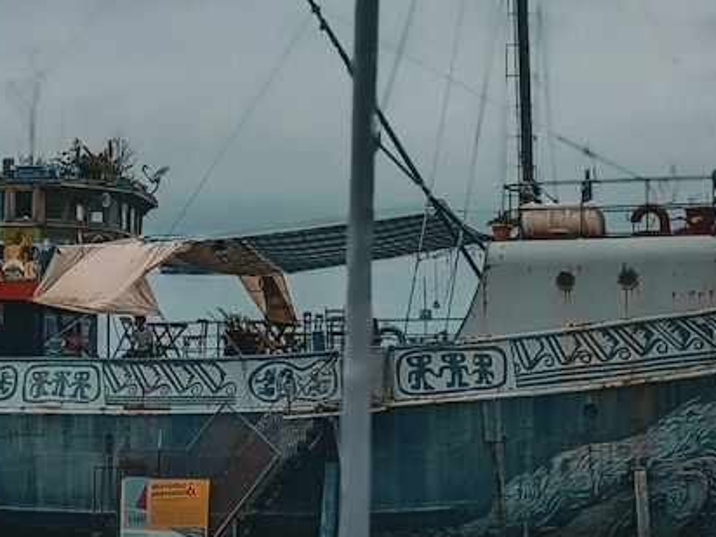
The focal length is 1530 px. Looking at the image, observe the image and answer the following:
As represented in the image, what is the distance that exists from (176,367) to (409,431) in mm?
4463

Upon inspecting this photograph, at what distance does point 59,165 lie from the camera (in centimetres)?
3055

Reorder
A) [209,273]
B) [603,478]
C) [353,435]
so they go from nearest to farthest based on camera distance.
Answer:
1. [353,435]
2. [603,478]
3. [209,273]

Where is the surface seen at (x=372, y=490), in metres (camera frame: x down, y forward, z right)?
(3.55, 25.15, 0.22)

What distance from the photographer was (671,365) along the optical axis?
23.6 m

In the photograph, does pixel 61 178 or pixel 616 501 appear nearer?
pixel 616 501

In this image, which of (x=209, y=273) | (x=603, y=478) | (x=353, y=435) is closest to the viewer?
(x=353, y=435)

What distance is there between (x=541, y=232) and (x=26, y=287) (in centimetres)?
1026

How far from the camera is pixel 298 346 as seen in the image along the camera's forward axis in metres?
29.7

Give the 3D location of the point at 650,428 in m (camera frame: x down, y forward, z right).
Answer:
(2.40, 23.81, 4.43)

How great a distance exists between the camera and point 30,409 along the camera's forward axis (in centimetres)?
2745

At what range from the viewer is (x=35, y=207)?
99.5ft

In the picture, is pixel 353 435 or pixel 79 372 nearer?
pixel 353 435

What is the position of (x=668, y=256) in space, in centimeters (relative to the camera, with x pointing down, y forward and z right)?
(-21, 2420, 482)

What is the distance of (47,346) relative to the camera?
29.7 meters

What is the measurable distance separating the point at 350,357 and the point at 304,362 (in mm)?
15143

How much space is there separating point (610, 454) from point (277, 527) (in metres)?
5.93

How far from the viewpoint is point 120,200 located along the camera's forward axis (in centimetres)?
3156

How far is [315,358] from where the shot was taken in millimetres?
25943

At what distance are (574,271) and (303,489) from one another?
5928 mm

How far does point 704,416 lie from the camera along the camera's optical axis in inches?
929

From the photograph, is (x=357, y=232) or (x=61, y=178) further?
(x=61, y=178)

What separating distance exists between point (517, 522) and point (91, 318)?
33.9ft
